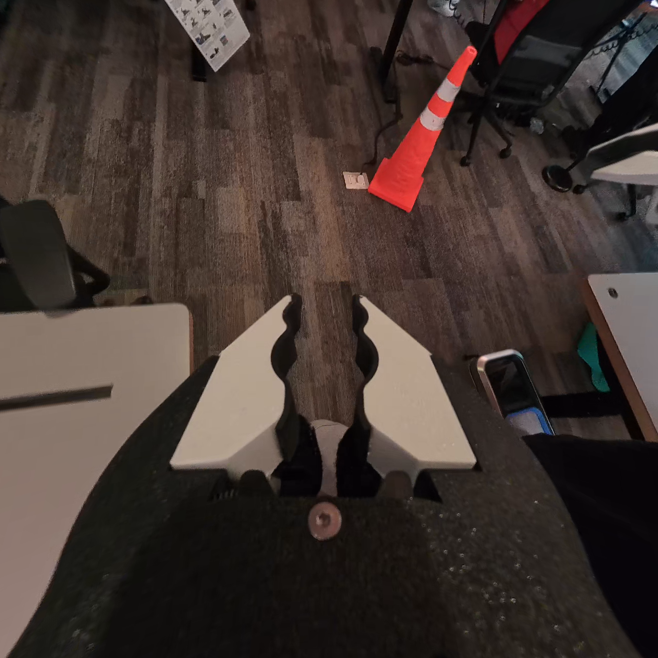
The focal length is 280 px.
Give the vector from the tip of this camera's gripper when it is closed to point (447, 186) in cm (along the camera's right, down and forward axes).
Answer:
(78.2, -92.7, 167.6)

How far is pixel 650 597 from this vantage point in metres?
0.174

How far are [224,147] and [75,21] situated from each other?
1.205 m

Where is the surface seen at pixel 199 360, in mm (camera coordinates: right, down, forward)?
(-559, 137, 1189)

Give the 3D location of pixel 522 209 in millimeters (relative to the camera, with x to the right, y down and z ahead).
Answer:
(1336, -824, 1909)

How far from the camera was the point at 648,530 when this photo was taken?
0.660ft

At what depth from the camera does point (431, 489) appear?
60 millimetres

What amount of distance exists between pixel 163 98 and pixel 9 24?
2.951 ft

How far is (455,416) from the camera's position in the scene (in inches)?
2.92

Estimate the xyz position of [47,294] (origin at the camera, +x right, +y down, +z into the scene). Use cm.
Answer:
(-51.8, -6.3, 50.8)

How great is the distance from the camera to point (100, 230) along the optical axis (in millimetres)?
1278

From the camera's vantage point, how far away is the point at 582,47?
1464 mm

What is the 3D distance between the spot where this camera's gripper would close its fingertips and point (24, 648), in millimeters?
135

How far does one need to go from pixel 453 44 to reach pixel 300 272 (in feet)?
8.880

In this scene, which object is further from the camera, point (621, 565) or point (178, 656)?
point (621, 565)

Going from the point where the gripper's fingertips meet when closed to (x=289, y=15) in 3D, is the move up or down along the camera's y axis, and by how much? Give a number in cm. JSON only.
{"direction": "up", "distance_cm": 233.6}

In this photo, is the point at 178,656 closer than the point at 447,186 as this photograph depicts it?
Yes

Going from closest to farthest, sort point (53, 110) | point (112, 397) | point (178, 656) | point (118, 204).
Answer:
point (178, 656) < point (112, 397) < point (118, 204) < point (53, 110)

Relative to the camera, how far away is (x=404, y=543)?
0.154 ft

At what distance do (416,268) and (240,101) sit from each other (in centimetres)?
148.6

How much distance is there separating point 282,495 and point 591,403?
1.046 meters

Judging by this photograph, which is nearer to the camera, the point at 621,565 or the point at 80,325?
the point at 621,565

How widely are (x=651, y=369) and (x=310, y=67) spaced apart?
248.3 centimetres

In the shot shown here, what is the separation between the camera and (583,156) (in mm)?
2212

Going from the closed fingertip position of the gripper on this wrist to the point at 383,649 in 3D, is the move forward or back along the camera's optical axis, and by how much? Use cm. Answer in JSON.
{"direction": "back", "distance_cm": 11.6}

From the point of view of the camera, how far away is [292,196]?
155.4 centimetres

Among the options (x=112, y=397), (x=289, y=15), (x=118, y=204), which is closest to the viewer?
(x=112, y=397)
